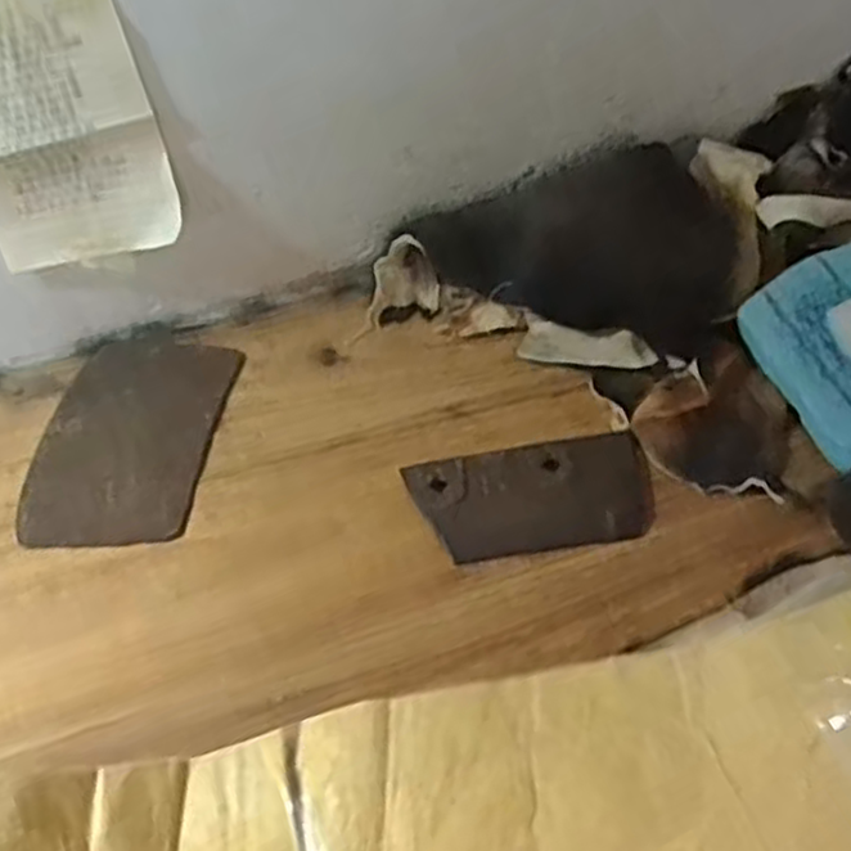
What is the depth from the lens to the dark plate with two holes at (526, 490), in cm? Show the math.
Edge pixels: (420, 512), (651, 479)
Real size parallel to the image plane ≈ 16.9 cm
Size in the image = √((651 − 420)² + (512 − 479)²) = 233 px
Focal length ≈ 920 px
Distance from the camera = focal length × real size ÷ size in the image = 920 × 16.9 ÷ 233 = 66.7 cm
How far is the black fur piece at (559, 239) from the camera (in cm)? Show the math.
Edge pixels: (385, 247), (762, 271)
Real size parallel to the image plane ≈ 32.3 cm
Size in the image = √((762 − 385)² + (271 − 247)²) = 378 px
Distance from the camera = focal length × real size ÷ size in the image = 920 × 32.3 ÷ 378 = 78.6 cm
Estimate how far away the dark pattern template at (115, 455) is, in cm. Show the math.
Edge pixels: (164, 337), (89, 547)
Real size parallel to the image plane ≈ 17.5 cm
Size in the image = √((164 − 89)² + (547 − 337)²) = 223 px
Distance from the camera = focal length × real size ÷ size in the image = 920 × 17.5 ÷ 223 = 72.2 cm
